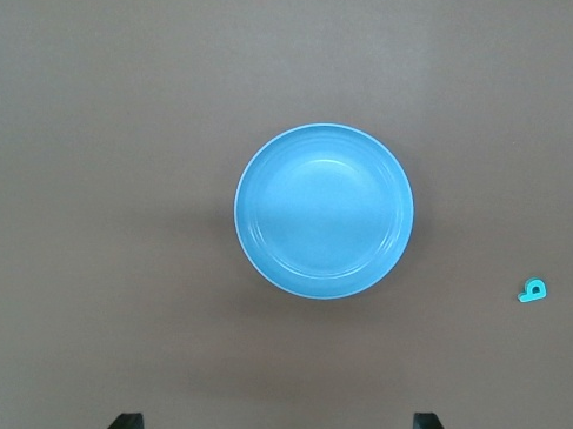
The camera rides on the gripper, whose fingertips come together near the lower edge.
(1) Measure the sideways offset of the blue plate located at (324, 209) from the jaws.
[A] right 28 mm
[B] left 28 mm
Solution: A
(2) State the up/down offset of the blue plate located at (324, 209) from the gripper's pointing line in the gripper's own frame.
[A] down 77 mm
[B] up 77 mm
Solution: B
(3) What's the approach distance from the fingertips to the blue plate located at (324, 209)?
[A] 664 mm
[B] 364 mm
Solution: B
